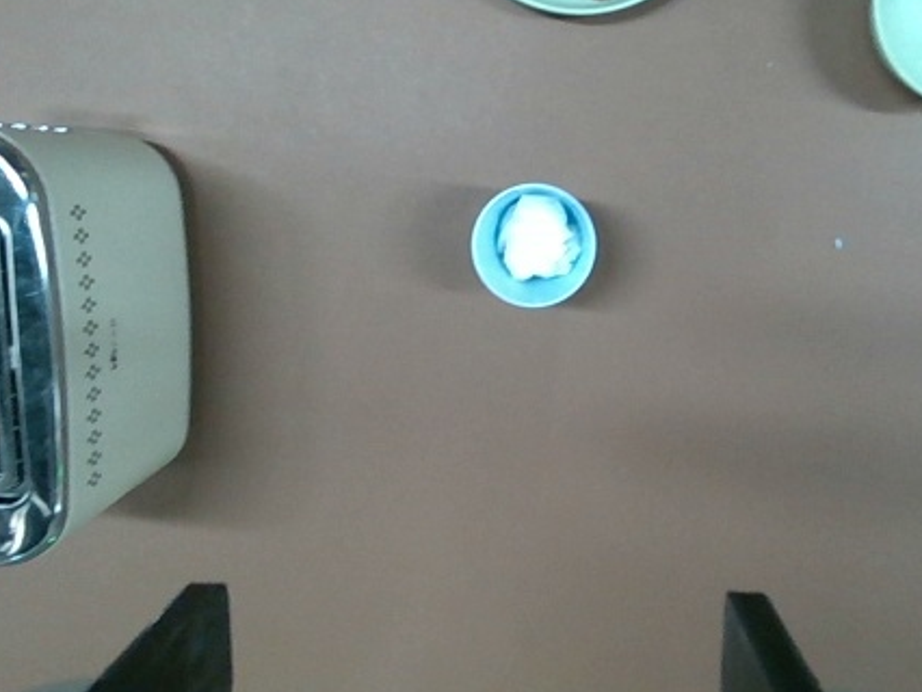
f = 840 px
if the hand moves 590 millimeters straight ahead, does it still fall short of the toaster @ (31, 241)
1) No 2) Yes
1
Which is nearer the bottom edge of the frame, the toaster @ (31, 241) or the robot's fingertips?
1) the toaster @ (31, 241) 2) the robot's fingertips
2
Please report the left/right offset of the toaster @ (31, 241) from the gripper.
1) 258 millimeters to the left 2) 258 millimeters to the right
1
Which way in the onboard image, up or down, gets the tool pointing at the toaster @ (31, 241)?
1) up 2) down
1
